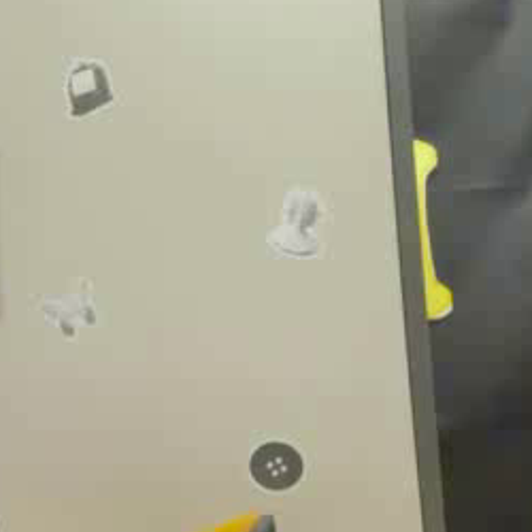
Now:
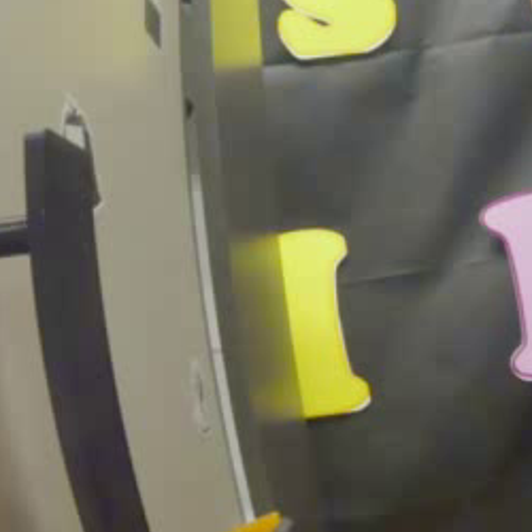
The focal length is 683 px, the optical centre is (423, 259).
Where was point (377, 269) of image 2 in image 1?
[466, 180]
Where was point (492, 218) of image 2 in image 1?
out of view
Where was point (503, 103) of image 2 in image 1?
out of view
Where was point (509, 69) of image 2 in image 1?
out of view
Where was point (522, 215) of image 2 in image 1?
out of view
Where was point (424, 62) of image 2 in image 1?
out of view
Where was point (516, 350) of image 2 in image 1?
out of view
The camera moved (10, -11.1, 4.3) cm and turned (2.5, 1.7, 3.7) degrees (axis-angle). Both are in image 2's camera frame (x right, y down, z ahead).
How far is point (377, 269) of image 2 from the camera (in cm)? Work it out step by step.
Match in image 1: (466, 180)
Lens distortion: too large to triangulate
Estimated depth ≈ 107.3 cm
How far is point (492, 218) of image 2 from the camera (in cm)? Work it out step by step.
Match in image 1: out of view, so can't triangulate
Estimated depth ≈ 105.9 cm
